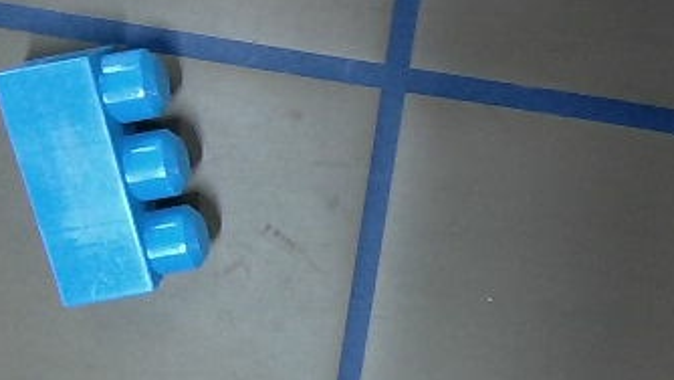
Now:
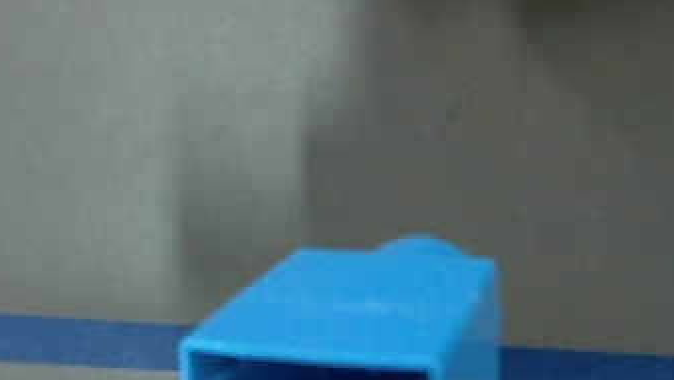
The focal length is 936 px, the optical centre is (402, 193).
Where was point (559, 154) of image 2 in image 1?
out of view
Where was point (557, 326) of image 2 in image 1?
[289, 38]
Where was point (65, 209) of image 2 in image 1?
out of view
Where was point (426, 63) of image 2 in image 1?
out of view
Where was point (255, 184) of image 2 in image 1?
out of view
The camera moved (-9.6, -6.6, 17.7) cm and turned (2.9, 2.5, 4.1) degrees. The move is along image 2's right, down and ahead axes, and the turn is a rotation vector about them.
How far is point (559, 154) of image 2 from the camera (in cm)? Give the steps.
In image 1: out of view, so can't triangulate
Estimated depth ≈ 18.3 cm
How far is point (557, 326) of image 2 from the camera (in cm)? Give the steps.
In image 1: (289, 38)
Lens distortion: small
Without the rotation = (289, 38) rotated by (-2.9, -2.5, -4.1) degrees = (239, 95)
Shift in x = 239 - 557 = -318 px
Pixels from centre = 239 - 402 = -163 px
Depth = (focal length × move right - pixels from centre × move ahead) / shift = (936 × (-9.6) - (-163) × 17.7) / (-318) = (-8985.6 - (-2885.1)) / (-318) = -6100.5 / (-318) = 19.2 cm
